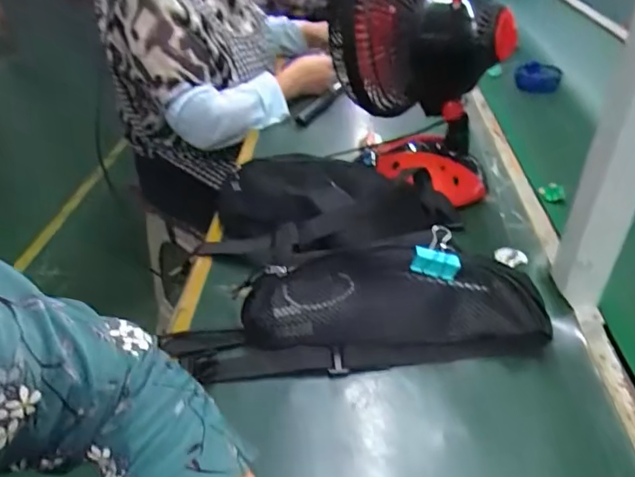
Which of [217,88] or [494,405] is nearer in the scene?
[494,405]

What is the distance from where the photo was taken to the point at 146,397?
32.2 centimetres

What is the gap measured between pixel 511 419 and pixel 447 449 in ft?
0.190

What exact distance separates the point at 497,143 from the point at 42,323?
673mm

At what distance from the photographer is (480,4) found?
56.6 centimetres

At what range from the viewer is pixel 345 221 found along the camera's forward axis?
0.580 m

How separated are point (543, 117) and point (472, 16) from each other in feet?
2.063

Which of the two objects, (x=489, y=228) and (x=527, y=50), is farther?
(x=527, y=50)

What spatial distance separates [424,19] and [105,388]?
48.5 centimetres

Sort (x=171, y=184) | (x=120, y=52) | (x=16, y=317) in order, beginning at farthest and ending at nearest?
1. (x=171, y=184)
2. (x=120, y=52)
3. (x=16, y=317)

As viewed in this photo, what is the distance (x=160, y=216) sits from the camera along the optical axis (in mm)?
1169

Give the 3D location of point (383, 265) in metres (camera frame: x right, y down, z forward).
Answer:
(0.063, 0.025, 0.486)

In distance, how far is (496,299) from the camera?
0.482 m

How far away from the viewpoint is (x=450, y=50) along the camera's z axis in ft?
1.899

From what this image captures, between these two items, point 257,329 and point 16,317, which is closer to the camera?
point 16,317

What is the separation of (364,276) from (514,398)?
167mm

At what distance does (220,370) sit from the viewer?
0.481m

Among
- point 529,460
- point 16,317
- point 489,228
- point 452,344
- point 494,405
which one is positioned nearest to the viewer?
point 16,317

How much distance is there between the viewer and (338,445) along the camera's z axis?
0.420 m

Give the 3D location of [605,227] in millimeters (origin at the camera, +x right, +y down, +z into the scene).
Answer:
(264, -11, 470)

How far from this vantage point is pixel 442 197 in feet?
2.136

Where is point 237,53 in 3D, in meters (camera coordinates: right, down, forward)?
(-0.144, -0.335, 0.930)

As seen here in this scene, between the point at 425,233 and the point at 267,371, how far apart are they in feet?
0.685
